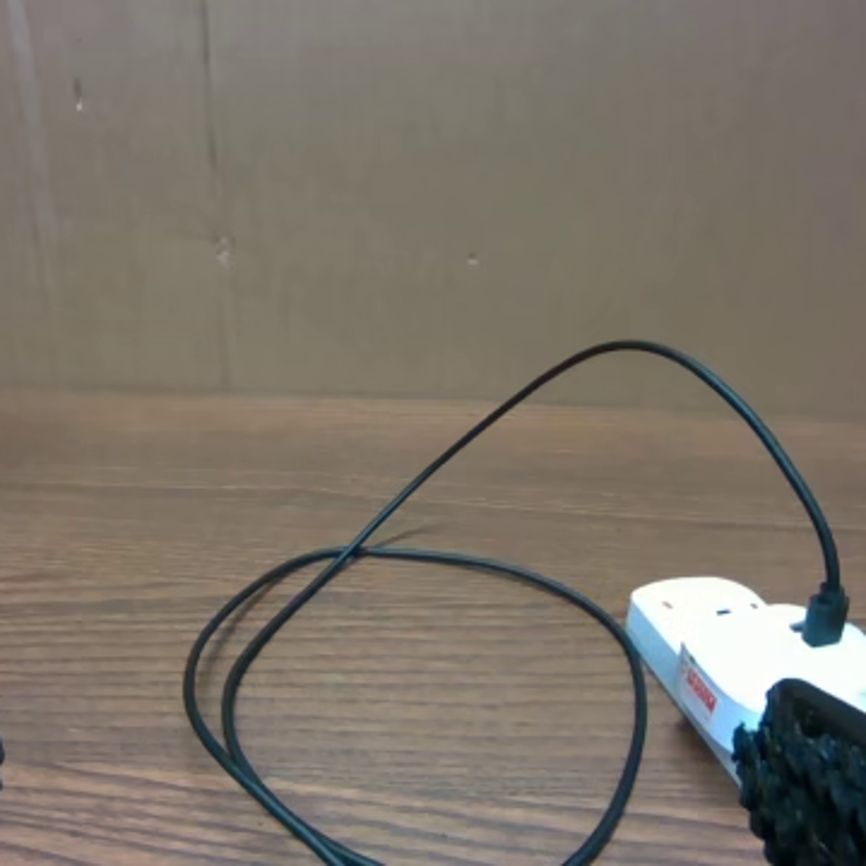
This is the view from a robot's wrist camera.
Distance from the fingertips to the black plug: 24.6 centimeters.
